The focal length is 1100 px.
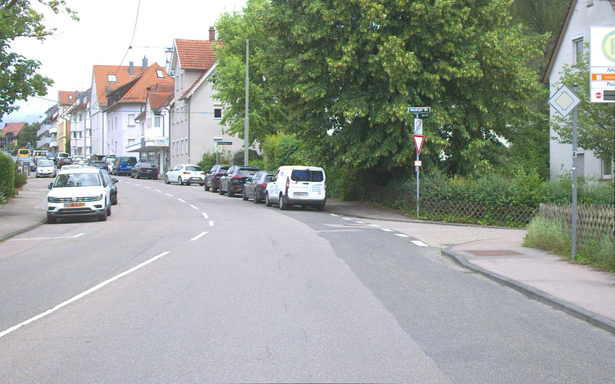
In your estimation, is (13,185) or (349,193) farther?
(349,193)

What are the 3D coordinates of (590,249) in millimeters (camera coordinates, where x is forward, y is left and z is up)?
(18798, -4882, -1044)

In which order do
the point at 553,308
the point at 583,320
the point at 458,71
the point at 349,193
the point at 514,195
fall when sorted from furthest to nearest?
1. the point at 349,193
2. the point at 458,71
3. the point at 514,195
4. the point at 553,308
5. the point at 583,320

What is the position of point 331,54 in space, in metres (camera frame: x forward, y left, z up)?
(43.98, -1.06, 5.31)

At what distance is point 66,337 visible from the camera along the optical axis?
1036 centimetres

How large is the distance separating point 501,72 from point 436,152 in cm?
588

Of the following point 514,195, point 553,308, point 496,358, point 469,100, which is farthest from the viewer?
point 469,100

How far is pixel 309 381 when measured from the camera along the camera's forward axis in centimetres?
794

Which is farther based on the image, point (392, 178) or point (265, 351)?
point (392, 178)

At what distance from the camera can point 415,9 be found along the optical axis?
42.0 meters

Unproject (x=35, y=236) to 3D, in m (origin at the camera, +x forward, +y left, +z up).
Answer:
(28.40, 6.98, -1.24)

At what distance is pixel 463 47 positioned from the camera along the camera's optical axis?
42.5 metres

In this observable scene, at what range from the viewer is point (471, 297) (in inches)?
551

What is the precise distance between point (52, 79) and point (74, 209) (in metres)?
4.52

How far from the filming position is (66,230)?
3047 cm

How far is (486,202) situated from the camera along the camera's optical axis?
131ft

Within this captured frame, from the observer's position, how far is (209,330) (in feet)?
34.2

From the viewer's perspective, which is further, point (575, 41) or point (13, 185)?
point (575, 41)

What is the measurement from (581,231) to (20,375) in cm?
1261

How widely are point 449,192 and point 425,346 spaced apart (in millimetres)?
31145

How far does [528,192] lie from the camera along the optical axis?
39833mm

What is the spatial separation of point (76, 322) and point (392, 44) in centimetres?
3227

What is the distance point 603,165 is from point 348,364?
44.3 metres
